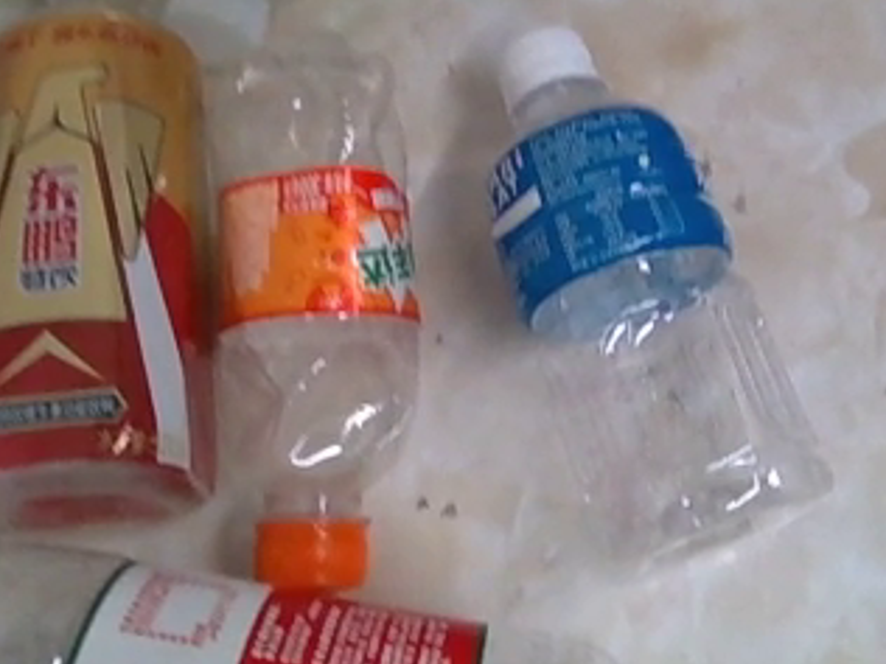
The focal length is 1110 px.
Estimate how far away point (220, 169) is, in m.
0.32
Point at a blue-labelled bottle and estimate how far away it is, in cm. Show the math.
Location: (679, 427)
Edges: (539, 32), (710, 545)
Size in the image = √((710 - 539)² + (545 - 32)²) = 541 px
Actual size ≈ 16.0 cm
Depth = focal length × actual size / size in the image = 1110 × 16.0 / 541 = 32.8 cm
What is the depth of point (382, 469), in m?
0.30
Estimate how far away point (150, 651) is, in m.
0.24
